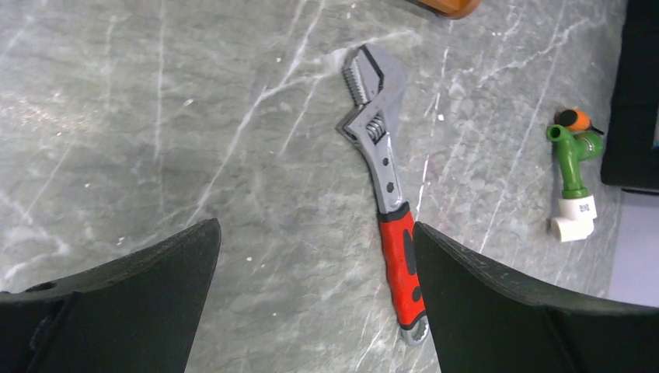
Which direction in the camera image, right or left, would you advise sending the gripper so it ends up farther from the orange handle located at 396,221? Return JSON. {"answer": "left"}
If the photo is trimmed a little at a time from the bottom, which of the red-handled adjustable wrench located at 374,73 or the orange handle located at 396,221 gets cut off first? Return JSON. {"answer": "the orange handle"}
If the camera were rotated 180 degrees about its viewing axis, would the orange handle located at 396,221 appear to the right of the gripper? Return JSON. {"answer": "no"}
